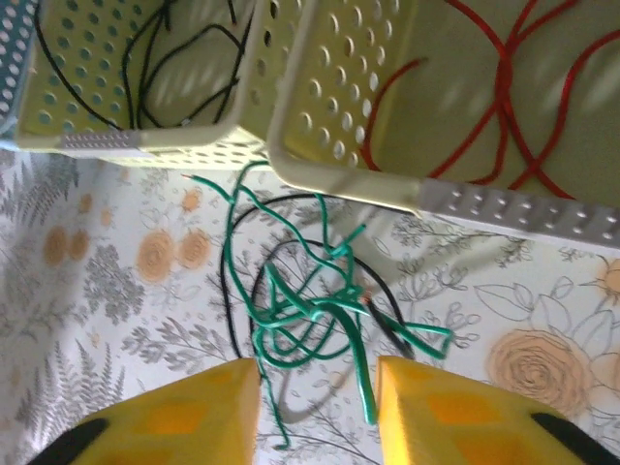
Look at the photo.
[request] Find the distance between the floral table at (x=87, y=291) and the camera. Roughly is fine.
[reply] 33 centimetres
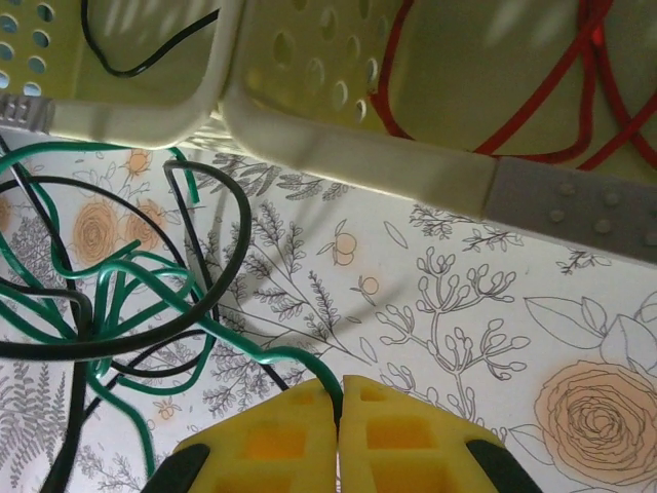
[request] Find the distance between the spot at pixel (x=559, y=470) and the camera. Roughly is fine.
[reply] 13 centimetres
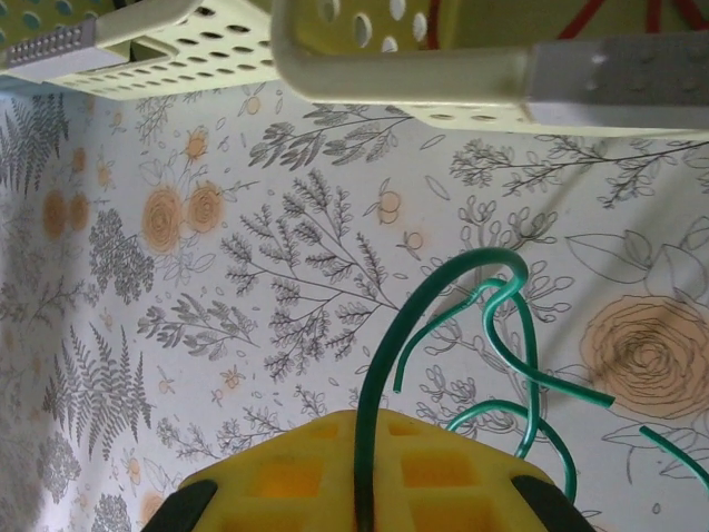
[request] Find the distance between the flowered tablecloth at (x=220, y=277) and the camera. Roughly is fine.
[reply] 24 centimetres
